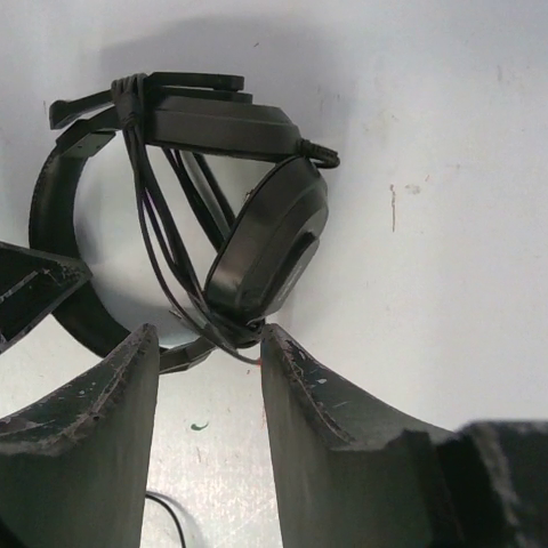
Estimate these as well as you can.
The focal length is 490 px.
If a vertical line is drawn on the image halfway between the black headset and the ear cup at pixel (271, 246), is the black headset to its right or left?
left
If the ear cup were moved to the other side of the black headset, which way would it travel in the picture, left or right?
left
